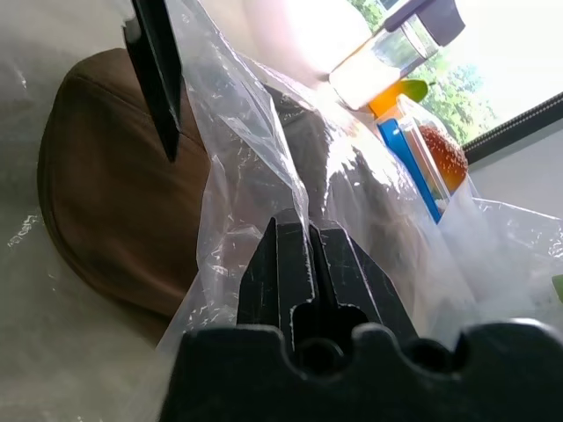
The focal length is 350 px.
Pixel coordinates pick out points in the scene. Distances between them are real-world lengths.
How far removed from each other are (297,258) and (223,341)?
0.077 feet

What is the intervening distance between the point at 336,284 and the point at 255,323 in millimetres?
18

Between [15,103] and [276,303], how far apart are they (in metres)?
0.147

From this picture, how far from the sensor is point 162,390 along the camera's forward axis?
0.116m

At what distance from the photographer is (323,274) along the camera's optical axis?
7.4 centimetres

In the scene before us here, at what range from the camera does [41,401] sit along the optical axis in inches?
3.97

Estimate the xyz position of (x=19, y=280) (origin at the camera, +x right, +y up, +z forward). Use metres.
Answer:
(-0.084, -0.023, 0.112)

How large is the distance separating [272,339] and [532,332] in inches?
1.66

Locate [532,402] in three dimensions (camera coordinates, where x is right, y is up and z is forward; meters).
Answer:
(0.032, -0.024, 0.043)

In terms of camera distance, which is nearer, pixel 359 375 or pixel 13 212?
pixel 359 375

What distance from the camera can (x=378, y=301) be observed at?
0.214 feet

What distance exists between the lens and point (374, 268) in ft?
0.243

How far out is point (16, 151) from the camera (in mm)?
133

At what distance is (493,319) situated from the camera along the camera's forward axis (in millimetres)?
218

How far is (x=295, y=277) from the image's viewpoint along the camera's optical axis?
0.069 meters

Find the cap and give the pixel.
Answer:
(115, 193)

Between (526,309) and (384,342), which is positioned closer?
(384,342)

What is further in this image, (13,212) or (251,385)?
(13,212)
